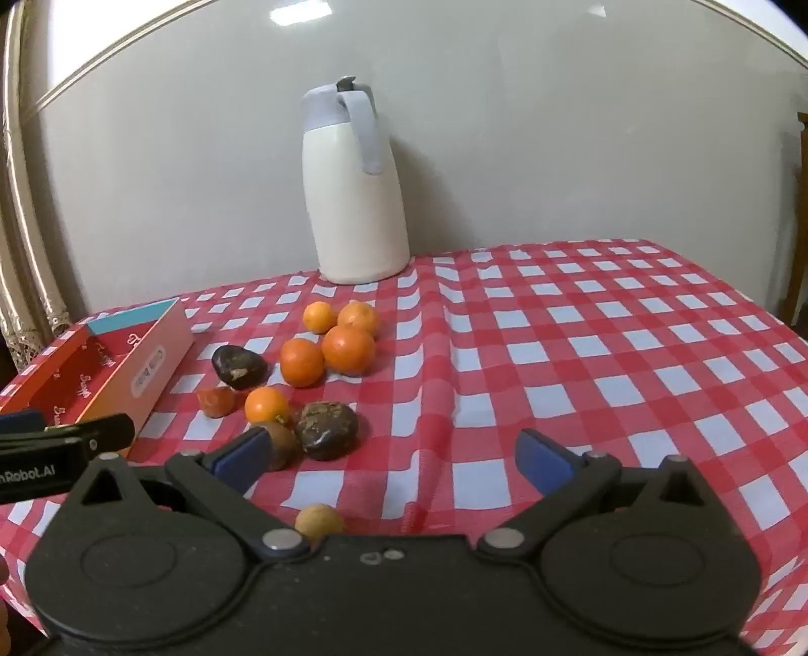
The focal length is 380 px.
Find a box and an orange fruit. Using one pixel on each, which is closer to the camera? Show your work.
Box: pixel (88, 374), depth ≈ 36.3 cm
Orange fruit: pixel (301, 361), depth ≈ 28.4 cm
Compare the depths: 28.4 < 36.3
Closer: orange fruit
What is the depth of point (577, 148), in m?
0.500
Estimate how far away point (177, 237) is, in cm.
59.4
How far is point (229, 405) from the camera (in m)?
0.277
